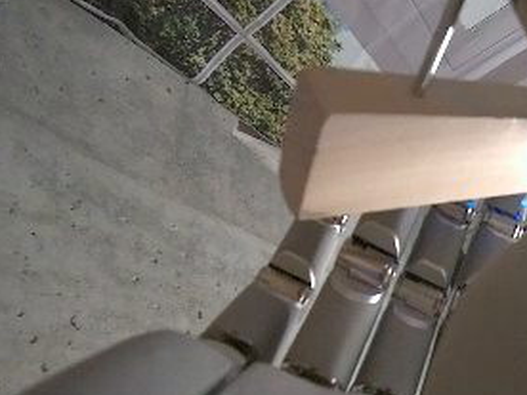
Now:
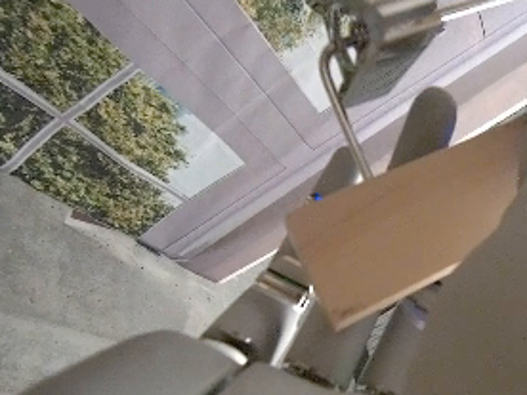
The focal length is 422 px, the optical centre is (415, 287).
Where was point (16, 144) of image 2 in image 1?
[206, 57]
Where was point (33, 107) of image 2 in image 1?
[221, 23]
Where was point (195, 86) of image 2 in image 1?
[355, 2]
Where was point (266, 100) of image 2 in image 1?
[417, 16]
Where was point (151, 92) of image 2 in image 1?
[317, 8]
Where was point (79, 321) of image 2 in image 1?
[245, 222]
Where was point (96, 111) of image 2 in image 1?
[270, 27]
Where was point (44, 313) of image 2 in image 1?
[221, 212]
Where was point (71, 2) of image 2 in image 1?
out of view
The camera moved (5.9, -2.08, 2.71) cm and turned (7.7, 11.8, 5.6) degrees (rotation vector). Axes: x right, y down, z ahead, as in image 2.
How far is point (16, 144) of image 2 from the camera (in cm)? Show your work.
Match in image 1: (206, 57)
Lens distortion: small, but non-square pixels can throw off triangulation
Estimated depth ≈ 53.1 cm
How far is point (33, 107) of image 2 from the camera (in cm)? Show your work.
Match in image 1: (221, 23)
Lens distortion: small, but non-square pixels can throw off triangulation
Estimated depth ≈ 51.3 cm
